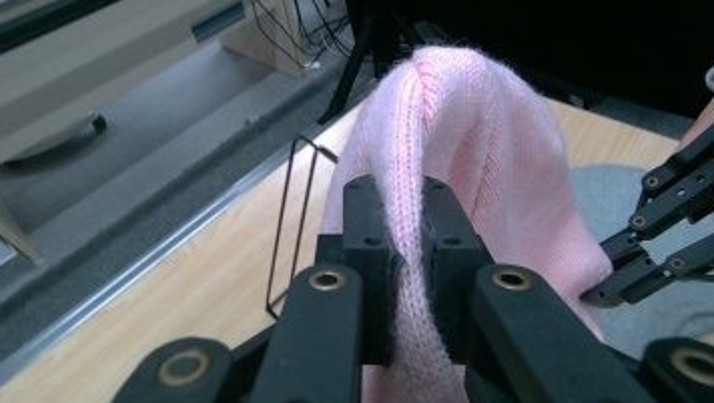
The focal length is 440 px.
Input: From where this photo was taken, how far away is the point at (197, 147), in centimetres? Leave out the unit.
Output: 157.4
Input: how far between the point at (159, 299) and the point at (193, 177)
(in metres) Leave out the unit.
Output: 1.059
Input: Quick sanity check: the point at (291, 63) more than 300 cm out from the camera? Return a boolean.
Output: False
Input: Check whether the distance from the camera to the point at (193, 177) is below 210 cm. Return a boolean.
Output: True
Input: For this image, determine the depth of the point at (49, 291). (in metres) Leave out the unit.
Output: 1.238
